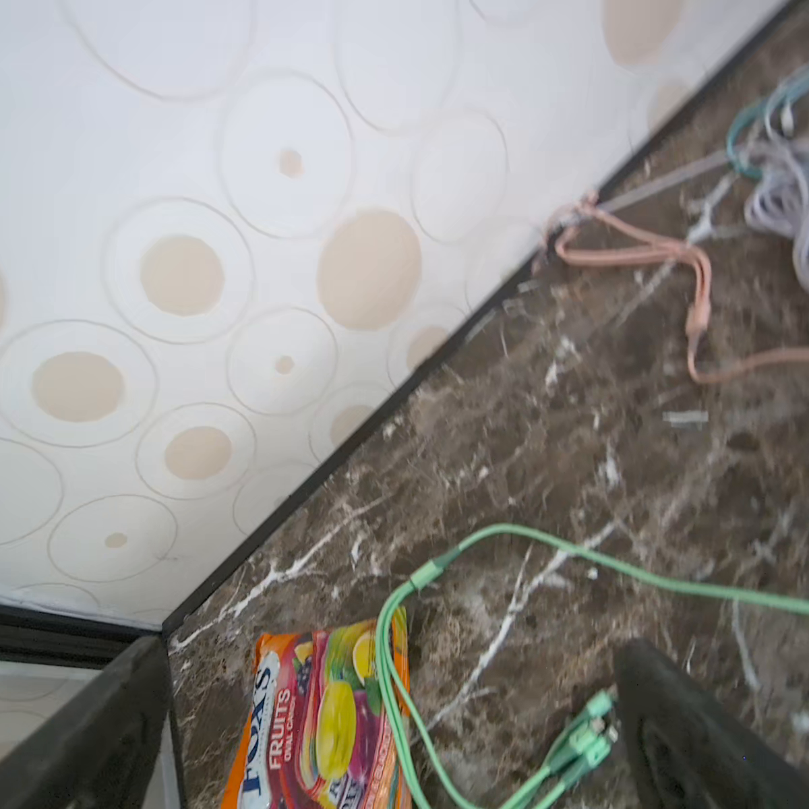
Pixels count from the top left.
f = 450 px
Q1. depth from camera for the candy bag located at column 319, row 722
A1. 31 cm

Q2. Which way is the candy bag located at column 319, row 722, left or right of the gripper jaws?
A2. left

